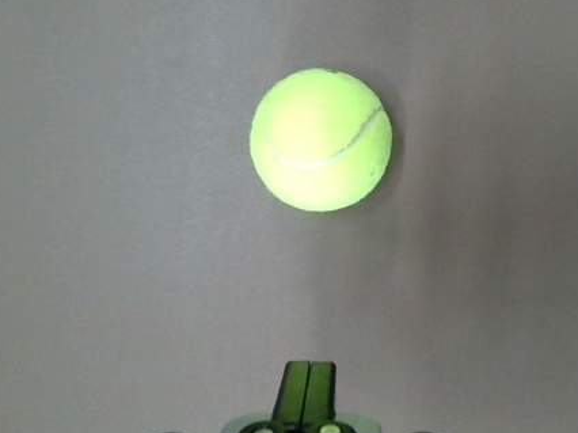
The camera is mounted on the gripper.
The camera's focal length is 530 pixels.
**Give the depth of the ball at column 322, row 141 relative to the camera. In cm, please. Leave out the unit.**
21.8

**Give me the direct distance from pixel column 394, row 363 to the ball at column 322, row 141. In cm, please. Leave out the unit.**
13.9

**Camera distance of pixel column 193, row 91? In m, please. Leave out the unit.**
0.280

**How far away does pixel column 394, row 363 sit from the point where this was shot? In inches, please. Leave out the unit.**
11.4

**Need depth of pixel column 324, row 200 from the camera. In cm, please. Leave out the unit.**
23.1

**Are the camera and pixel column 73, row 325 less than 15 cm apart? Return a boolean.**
False

